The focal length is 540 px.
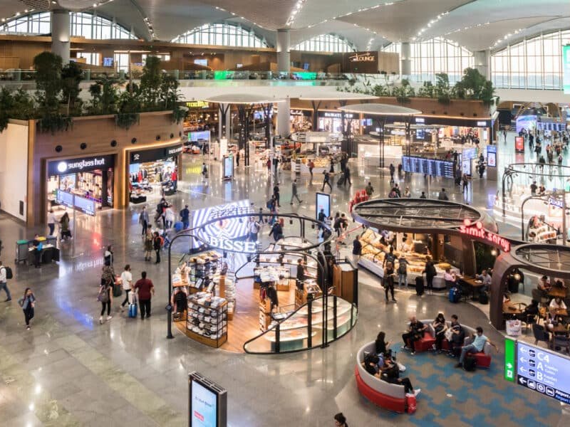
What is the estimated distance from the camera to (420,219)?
15.7 m

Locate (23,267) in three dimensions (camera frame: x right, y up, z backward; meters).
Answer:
(-7.81, -1.63, -15.98)

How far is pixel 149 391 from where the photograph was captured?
9.13 metres

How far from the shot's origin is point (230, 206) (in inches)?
806

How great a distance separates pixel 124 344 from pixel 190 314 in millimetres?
1466

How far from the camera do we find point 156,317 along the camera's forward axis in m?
12.5

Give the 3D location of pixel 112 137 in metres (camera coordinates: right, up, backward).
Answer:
(-7.53, 3.32, -23.44)

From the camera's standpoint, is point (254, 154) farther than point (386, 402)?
Yes

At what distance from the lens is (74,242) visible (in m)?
18.6

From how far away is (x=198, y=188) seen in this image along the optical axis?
95.0 feet

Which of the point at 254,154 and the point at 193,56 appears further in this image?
the point at 193,56

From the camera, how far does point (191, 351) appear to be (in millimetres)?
10806

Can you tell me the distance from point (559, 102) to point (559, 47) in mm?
15964

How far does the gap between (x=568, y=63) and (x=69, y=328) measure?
70.1ft

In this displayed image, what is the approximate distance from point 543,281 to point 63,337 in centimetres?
1143

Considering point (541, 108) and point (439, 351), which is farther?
point (541, 108)

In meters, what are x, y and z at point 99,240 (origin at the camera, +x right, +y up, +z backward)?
(-6.59, -0.97, -18.99)

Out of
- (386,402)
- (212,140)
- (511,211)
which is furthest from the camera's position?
(212,140)

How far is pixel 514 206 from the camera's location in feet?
79.3

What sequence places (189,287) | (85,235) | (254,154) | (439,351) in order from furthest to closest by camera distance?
(254,154), (85,235), (189,287), (439,351)

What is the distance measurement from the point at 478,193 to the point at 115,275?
19.8 metres

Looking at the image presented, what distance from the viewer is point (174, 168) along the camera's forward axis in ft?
92.3

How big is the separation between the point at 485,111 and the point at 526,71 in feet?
114
